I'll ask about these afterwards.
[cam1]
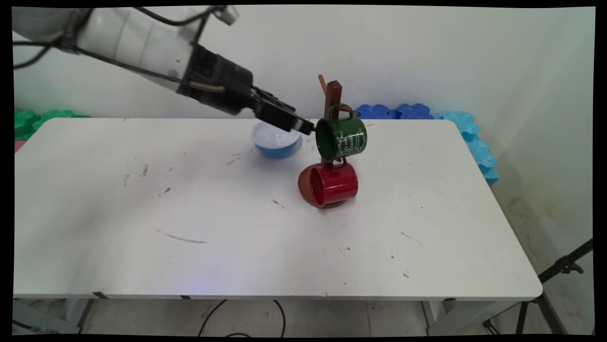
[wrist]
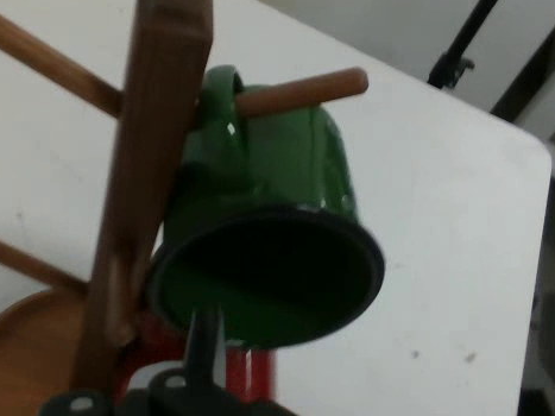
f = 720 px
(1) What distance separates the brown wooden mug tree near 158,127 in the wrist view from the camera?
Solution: Approximately 0.243 metres
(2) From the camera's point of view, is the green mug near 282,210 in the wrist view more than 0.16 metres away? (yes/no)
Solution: Yes
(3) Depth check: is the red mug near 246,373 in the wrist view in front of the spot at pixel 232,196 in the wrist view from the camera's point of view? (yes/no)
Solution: No
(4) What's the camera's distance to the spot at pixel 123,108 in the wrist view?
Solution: Approximately 0.239 metres
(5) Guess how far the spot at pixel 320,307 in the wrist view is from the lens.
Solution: Approximately 0.297 metres
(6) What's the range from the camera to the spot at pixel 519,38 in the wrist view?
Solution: Approximately 1.178 metres
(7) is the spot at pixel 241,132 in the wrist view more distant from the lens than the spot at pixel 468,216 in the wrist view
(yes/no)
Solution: No
